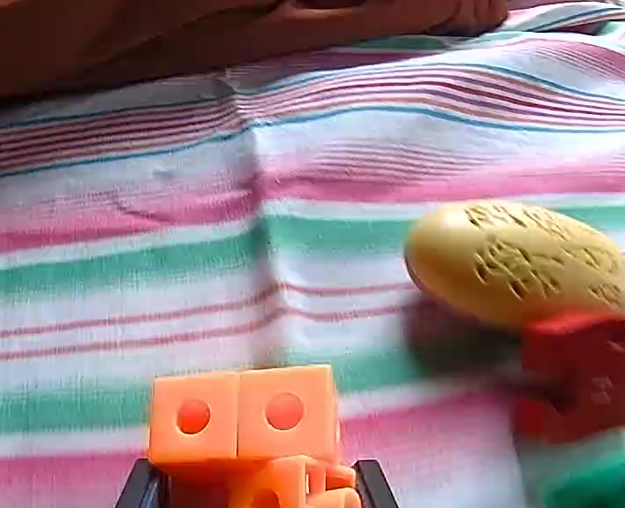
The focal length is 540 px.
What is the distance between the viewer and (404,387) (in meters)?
0.140

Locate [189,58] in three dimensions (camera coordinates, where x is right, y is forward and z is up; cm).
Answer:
(-5.0, 21.9, 8.5)

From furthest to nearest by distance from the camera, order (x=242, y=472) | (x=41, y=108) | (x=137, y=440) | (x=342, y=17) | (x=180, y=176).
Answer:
(x=342, y=17)
(x=41, y=108)
(x=180, y=176)
(x=137, y=440)
(x=242, y=472)

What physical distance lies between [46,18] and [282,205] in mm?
118

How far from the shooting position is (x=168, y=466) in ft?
0.332

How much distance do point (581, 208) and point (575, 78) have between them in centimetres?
10.6

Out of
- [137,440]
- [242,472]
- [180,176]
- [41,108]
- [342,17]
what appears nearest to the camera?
[242,472]

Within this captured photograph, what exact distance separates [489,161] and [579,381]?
0.342 feet

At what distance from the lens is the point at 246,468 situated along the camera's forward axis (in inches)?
3.84

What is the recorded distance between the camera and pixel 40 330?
13.9cm

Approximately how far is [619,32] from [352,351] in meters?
0.337

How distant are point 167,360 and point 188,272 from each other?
0.097ft

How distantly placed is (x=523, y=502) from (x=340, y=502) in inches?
2.38

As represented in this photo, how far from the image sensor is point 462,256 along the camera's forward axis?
14.4 cm

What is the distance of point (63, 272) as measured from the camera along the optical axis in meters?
0.153

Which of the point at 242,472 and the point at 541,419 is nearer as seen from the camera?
the point at 242,472

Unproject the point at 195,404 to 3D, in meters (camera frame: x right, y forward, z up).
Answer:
(-0.024, 0.107, -0.031)

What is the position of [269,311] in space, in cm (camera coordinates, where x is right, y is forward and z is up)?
(-1.2, 14.8, -1.6)

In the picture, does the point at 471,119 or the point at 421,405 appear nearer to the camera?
the point at 421,405

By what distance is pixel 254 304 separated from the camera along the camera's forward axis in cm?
15.0

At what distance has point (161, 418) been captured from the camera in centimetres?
10.6

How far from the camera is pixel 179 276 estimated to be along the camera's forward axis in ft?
0.509

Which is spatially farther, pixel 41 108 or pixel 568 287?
pixel 41 108
